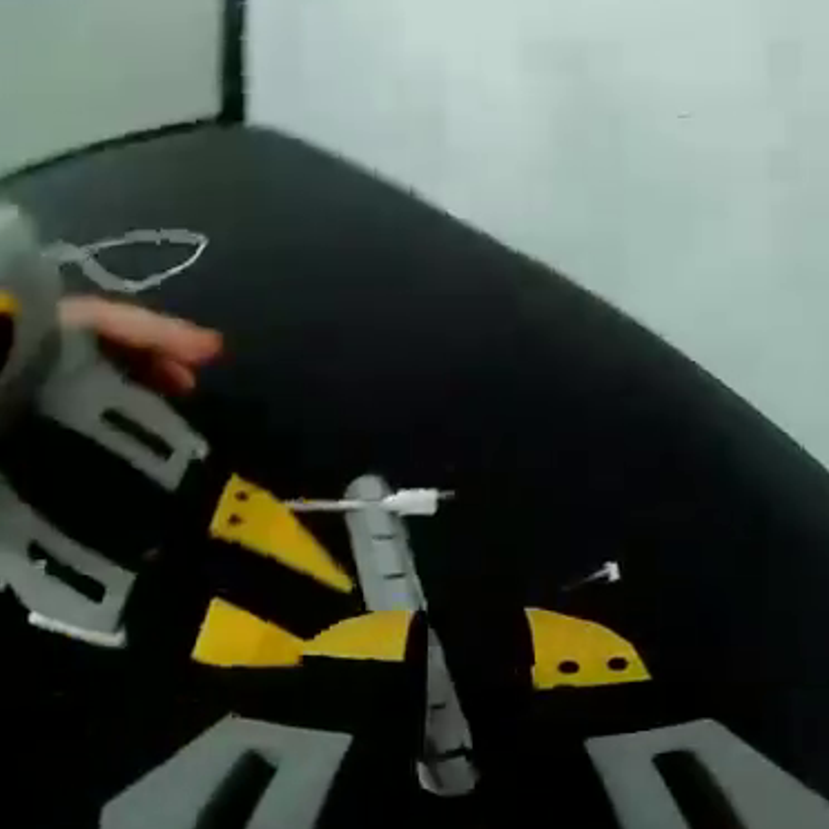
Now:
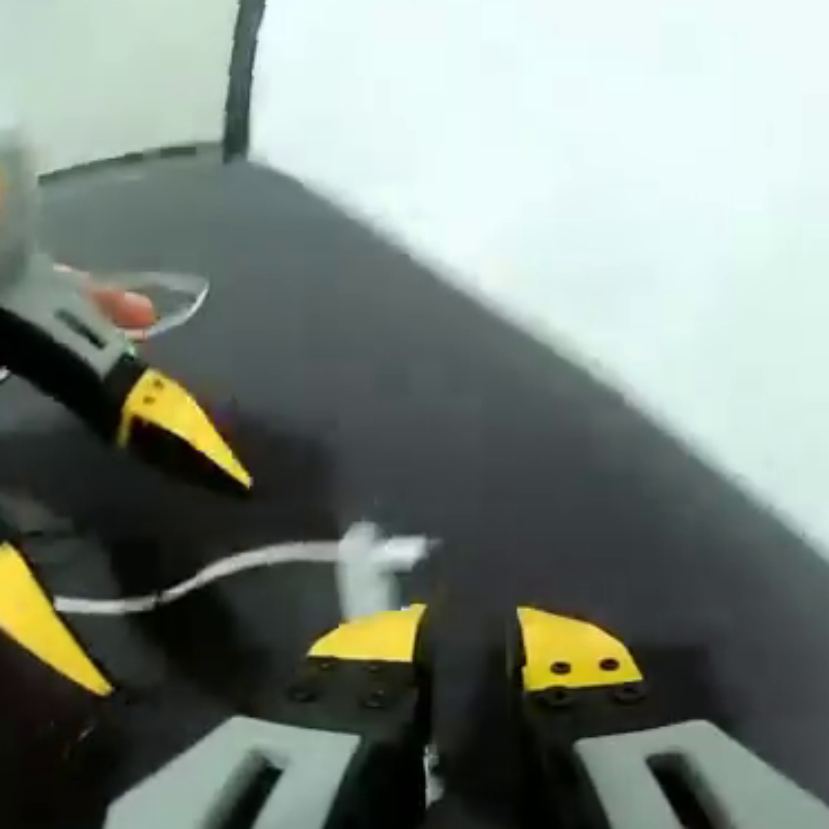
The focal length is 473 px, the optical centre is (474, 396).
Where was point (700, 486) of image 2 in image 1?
[732, 429]
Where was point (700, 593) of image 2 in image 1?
[738, 543]
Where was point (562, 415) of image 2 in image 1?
[583, 356]
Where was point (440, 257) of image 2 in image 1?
[446, 203]
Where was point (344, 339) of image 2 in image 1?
[348, 288]
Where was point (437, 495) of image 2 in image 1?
[451, 442]
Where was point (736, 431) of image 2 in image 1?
[766, 370]
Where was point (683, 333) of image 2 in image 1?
[706, 266]
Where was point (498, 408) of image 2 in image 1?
[513, 350]
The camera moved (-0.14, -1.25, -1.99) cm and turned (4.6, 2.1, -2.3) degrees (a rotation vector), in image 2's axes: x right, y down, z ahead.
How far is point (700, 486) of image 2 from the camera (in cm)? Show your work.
In image 1: (732, 429)
Lens distortion: too large to triangulate
Depth ≈ 29.6 cm
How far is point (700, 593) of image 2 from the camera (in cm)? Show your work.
In image 1: (738, 543)
Lens distortion: too large to triangulate
Depth ≈ 22.4 cm
